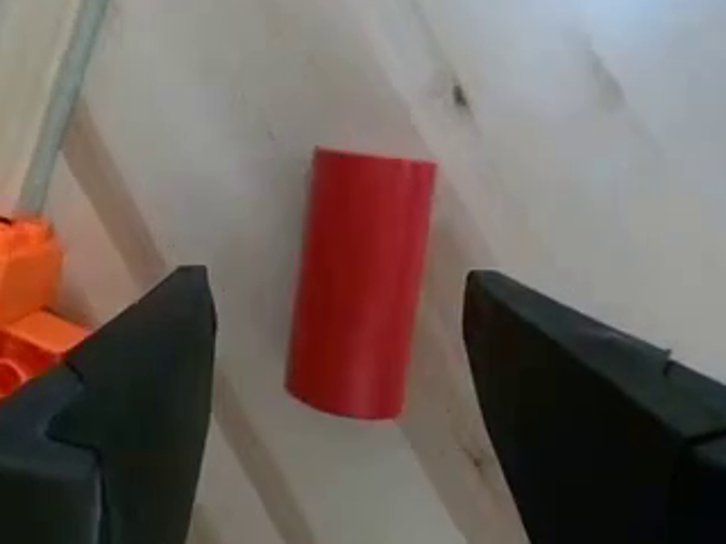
Q1. Turn the picture upside down. Is the red cylinder block at (359, 282) now to the right or left of the pale wooden bar?
A1. left

Q2. To lose sight of the pale wooden bar as quickly as possible by panning, which way should the camera go, right or left?
A2. right

Q3. Suppose the photo is turned upside down. Does the red cylinder block at (359, 282) end up nearer the bottom than the pale wooden bar?
A3. no

